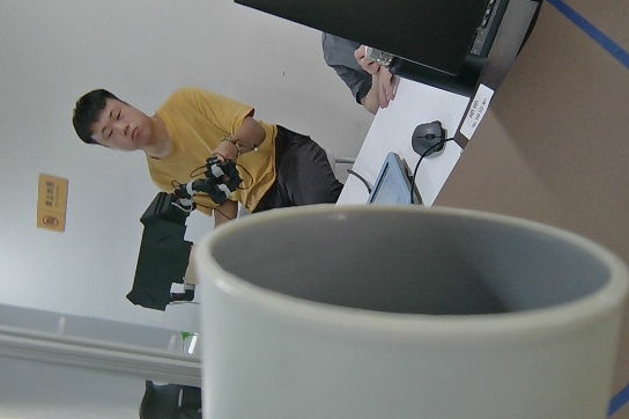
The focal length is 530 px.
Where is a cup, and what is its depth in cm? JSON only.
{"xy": [386, 342], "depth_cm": 7.5}
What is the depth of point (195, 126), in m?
2.059
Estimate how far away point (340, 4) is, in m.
0.664
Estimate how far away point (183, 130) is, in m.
2.063
